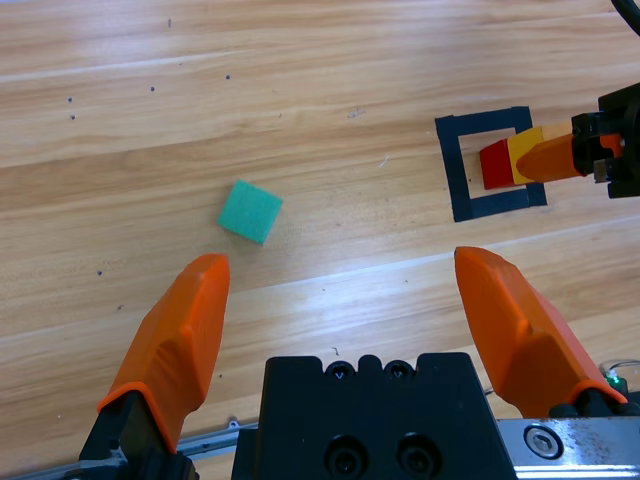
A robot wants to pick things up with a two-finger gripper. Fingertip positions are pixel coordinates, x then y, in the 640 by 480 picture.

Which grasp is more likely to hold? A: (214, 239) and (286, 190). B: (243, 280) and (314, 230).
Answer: A

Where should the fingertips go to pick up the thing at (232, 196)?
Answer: [[219, 200], [284, 231]]

